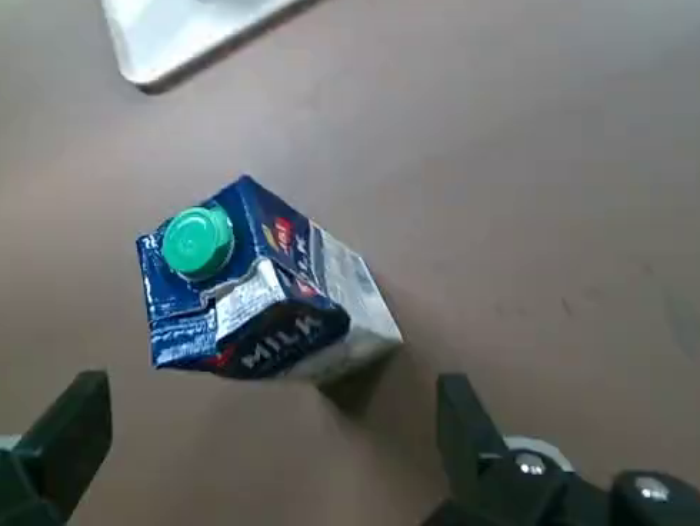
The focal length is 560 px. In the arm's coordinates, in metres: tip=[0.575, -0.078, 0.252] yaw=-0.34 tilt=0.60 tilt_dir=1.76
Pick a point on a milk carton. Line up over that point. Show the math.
Milk carton: pixel (256, 292)
Where the gripper would land: (419, 398)
Offset right in the image: about -0.034 m
Offset up in the image: about 0.038 m
Image right, in the arm's axes = (cos(yaw), sin(yaw)) = (cos(-0.34), sin(-0.34)) = (0.943, -0.333)
Image up, in the arm's axes = (-sin(yaw), cos(yaw)) = (0.333, 0.943)
Move = offset right * image right + offset up * image up = -0.034 * (0.943, -0.333) + 0.038 * (0.333, 0.943) = (-0.019, 0.047) m
New position = tip + move = (0.575, -0.078) + (-0.019, 0.047) = (0.556, -0.031) m
Distance to move = sqrt((-0.019)^2 + 0.047^2) = 0.051 m
Lined up before the move (within 0.02 m)? 0.051 >= 0.02, so no
